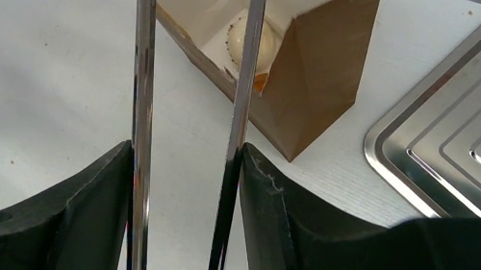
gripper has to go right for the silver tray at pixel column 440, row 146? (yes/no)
yes
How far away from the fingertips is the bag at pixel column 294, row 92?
approx. 0.174 m
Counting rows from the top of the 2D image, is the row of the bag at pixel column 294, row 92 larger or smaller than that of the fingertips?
smaller
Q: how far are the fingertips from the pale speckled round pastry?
approx. 0.382 m
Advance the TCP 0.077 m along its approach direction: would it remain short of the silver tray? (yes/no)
yes
